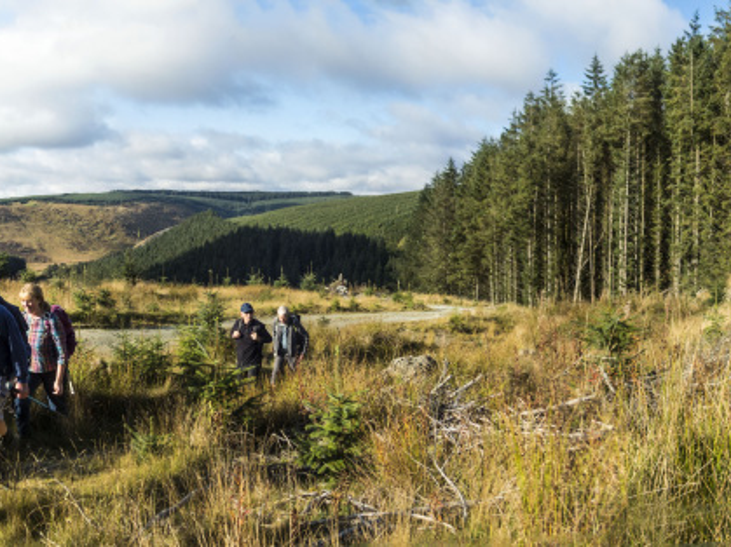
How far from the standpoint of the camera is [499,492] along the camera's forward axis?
3676 millimetres

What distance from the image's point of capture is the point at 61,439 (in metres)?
6.24

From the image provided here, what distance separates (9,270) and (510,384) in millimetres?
19255

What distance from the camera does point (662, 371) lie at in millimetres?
5730

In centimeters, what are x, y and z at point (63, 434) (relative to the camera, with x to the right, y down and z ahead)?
(-324, 173, 633)

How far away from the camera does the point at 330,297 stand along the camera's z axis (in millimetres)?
25774

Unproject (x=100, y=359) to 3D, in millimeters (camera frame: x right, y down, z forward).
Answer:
(-3739, 1218, 8373)

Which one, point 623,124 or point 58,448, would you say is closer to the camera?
point 58,448

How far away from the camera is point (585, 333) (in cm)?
812

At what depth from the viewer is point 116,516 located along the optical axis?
146 inches

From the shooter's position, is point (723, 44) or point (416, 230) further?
point (416, 230)

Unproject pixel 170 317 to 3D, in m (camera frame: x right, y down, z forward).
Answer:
(-5.72, 1.30, 17.58)

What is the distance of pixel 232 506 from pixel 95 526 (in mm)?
870

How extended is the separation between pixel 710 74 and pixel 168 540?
38.2 m

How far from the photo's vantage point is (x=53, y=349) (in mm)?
6132

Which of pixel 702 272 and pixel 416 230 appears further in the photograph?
pixel 416 230

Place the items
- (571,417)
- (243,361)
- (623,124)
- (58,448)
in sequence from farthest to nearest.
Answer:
(623,124) → (243,361) → (58,448) → (571,417)

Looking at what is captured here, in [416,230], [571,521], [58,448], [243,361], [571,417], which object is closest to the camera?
[571,521]

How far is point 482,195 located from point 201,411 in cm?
4508

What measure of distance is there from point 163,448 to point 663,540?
4.01 meters

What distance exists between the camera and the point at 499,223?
145 ft

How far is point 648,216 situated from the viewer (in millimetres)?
36201

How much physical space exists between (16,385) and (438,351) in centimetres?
953
